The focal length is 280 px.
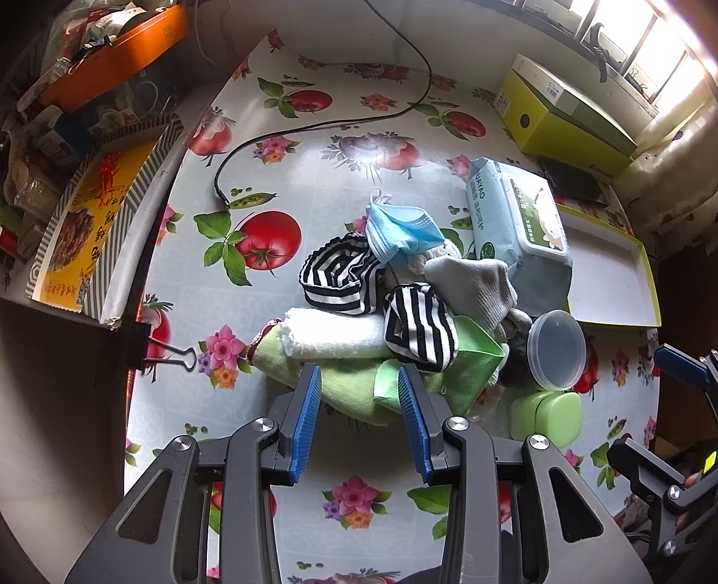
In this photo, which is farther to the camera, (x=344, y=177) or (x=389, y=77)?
(x=389, y=77)

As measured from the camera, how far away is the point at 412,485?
0.204m

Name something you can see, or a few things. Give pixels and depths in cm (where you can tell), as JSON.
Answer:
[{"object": "blue face mask", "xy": [400, 229], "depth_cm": 20.7}, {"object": "green cloth", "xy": [387, 383], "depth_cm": 17.6}, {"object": "rolled white towel", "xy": [332, 333], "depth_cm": 18.3}, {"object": "black cable", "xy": [314, 126]}, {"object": "grey sock", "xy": [476, 279], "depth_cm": 17.5}]

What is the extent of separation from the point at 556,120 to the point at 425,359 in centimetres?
40.8

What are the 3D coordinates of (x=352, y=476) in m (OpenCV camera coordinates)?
(-0.004, 0.151, 0.204)

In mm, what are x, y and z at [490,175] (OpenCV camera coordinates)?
(138, -130, 241)

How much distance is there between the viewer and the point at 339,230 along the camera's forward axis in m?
0.271

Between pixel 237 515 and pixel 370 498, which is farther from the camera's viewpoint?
pixel 370 498

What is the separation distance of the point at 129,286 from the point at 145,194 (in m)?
0.134

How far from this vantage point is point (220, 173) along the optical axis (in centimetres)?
28.1

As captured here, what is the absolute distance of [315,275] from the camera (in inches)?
8.38

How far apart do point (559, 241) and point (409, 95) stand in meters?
0.338

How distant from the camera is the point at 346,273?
217 millimetres

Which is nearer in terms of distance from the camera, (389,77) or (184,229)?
(184,229)

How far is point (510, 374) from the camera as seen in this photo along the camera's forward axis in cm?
23.0

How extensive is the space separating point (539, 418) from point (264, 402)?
0.772 ft

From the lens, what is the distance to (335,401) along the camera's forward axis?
178 mm

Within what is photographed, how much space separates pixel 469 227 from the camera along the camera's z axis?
0.284 m
